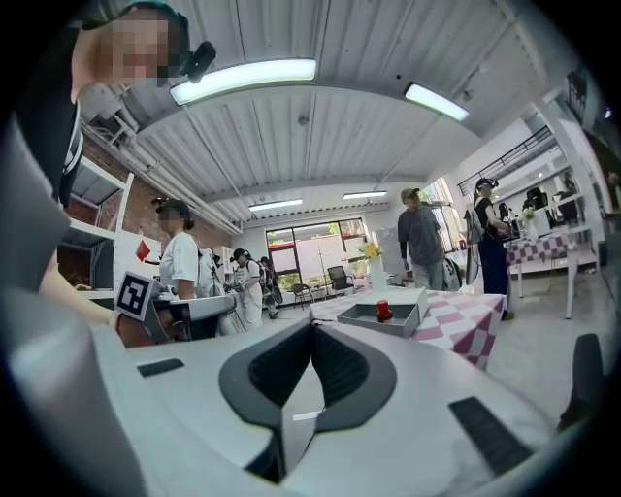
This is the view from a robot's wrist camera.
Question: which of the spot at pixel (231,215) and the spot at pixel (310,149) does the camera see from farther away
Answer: the spot at pixel (231,215)

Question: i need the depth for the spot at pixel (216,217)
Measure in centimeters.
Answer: 312cm

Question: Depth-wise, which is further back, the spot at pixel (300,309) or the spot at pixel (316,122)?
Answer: the spot at pixel (300,309)

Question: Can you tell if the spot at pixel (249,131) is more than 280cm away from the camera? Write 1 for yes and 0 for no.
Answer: 0

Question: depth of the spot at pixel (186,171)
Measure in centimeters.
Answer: 192cm

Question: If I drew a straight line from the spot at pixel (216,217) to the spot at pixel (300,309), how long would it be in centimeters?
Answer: 317cm

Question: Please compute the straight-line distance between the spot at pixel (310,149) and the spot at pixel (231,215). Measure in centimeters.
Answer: 306cm

